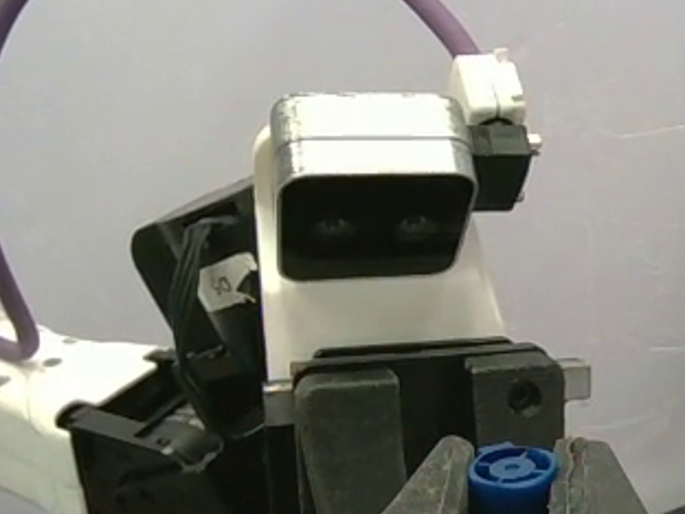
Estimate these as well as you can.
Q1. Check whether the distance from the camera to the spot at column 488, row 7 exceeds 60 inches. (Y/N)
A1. N

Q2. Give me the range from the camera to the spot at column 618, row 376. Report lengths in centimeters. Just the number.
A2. 79.4

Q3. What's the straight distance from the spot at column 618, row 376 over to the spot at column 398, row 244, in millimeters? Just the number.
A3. 626

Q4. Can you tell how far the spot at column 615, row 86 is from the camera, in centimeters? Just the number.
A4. 73.5

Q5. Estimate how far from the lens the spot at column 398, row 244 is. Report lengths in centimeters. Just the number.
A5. 21.9

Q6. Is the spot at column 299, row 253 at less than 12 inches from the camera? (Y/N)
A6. Y

